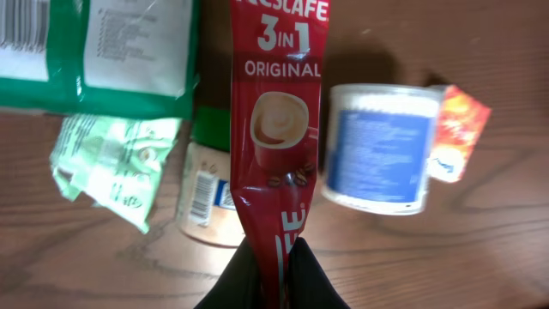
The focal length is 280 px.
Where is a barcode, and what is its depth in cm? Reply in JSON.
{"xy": [207, 180], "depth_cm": 16.7}
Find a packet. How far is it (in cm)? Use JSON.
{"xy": [111, 150], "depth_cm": 18.4}
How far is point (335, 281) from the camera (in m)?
0.27
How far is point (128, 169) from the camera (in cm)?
18.9
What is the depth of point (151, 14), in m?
0.18
